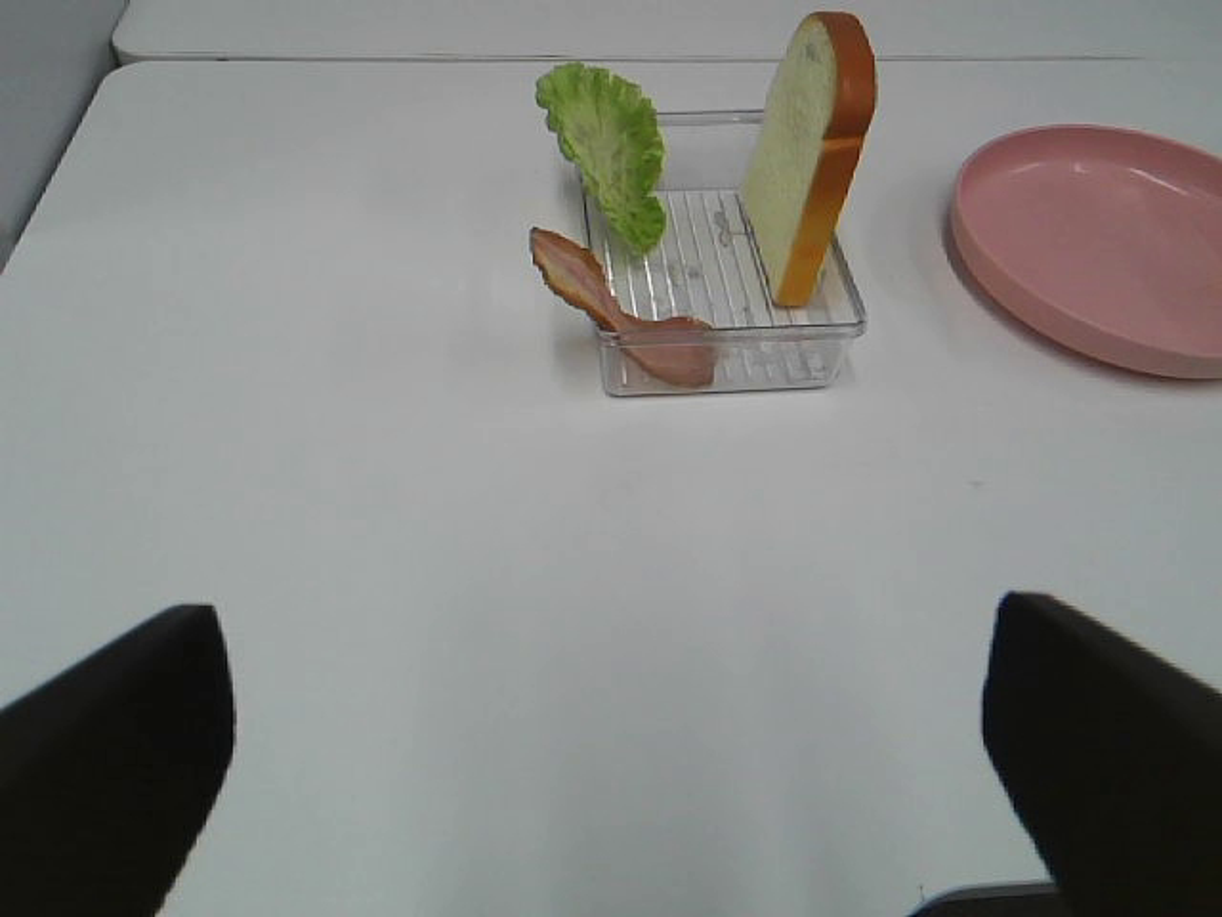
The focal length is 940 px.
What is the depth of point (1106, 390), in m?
0.502
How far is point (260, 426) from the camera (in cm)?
46.3
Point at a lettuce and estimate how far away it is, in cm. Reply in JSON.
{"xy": [606, 151], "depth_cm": 55.5}
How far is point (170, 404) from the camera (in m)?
0.469
